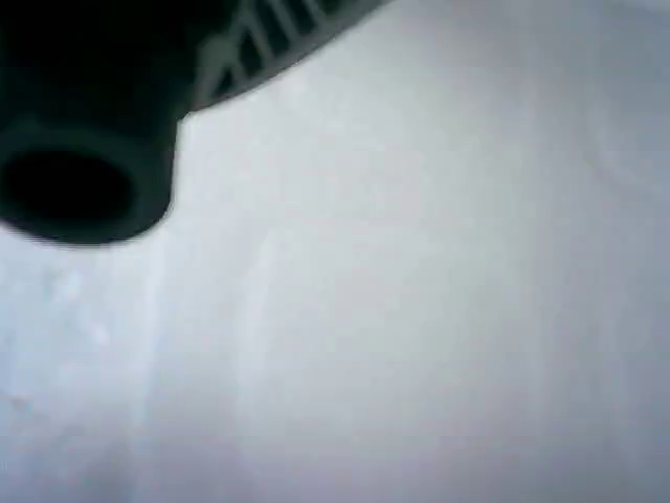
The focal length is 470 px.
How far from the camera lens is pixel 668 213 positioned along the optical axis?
0.190 metres

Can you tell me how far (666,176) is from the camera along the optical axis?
0.184 meters

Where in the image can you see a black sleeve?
[79, 183]
